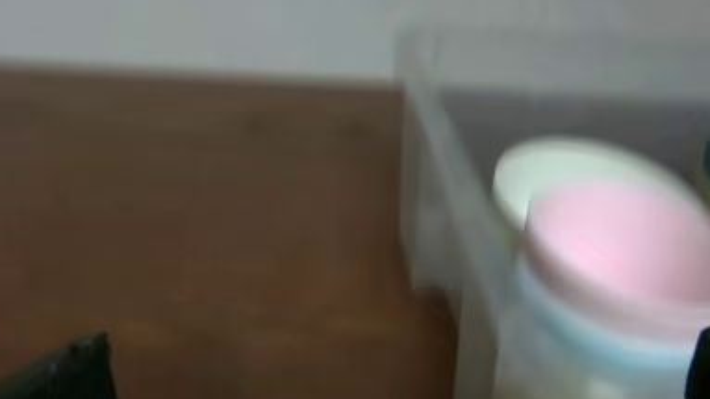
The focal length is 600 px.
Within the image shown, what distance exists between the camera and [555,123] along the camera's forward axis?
39.9 cm

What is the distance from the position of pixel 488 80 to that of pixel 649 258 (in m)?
0.184

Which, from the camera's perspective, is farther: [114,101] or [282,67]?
[282,67]

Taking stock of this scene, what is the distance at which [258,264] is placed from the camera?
0.379 metres

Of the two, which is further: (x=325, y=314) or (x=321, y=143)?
(x=321, y=143)

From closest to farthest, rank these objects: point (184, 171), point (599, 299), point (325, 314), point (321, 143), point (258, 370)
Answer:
1. point (599, 299)
2. point (258, 370)
3. point (325, 314)
4. point (184, 171)
5. point (321, 143)

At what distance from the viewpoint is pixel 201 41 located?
584 millimetres

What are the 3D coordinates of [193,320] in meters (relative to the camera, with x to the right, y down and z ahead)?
(-0.087, 0.065, 0.339)

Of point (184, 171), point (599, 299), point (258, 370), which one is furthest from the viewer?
point (184, 171)

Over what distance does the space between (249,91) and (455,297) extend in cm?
31.5

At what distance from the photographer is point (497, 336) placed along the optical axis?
6.58 inches

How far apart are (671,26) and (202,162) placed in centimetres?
48.0

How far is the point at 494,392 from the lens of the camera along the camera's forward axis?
0.653 ft

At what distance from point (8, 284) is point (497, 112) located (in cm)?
30.9

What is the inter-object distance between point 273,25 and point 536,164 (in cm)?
32.3

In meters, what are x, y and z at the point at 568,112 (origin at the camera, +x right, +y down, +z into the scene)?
(0.145, -0.059, 0.396)

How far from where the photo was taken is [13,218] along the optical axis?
400 mm

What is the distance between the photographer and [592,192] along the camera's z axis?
23.2 cm

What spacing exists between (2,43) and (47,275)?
0.336m

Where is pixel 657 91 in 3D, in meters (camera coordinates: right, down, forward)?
(0.209, -0.074, 0.399)

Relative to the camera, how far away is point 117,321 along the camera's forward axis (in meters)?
0.334

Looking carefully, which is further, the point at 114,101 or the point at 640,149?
the point at 114,101

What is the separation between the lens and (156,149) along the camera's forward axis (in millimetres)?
482
